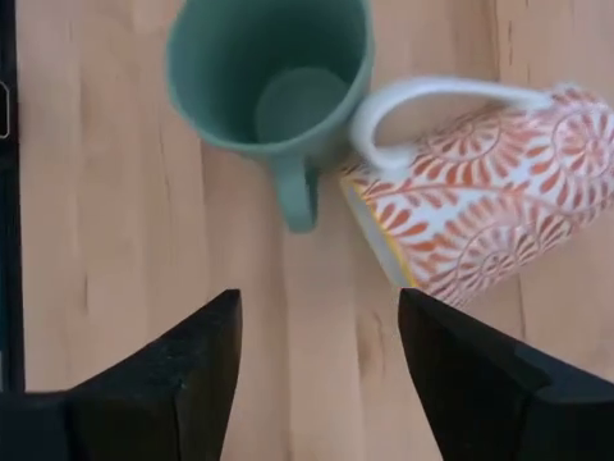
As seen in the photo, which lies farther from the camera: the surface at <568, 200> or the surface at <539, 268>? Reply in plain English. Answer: Out of the surface at <568, 200> and the surface at <539, 268>, the one further from the camera is the surface at <539, 268>.
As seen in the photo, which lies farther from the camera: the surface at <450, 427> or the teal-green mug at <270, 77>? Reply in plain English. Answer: Out of the surface at <450, 427> and the teal-green mug at <270, 77>, the one further from the camera is the teal-green mug at <270, 77>.
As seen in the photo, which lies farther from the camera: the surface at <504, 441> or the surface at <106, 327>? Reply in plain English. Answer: Out of the surface at <504, 441> and the surface at <106, 327>, the one further from the camera is the surface at <106, 327>.
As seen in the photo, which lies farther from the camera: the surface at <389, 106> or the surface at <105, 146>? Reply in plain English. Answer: Out of the surface at <389, 106> and the surface at <105, 146>, the one further from the camera is the surface at <105, 146>.
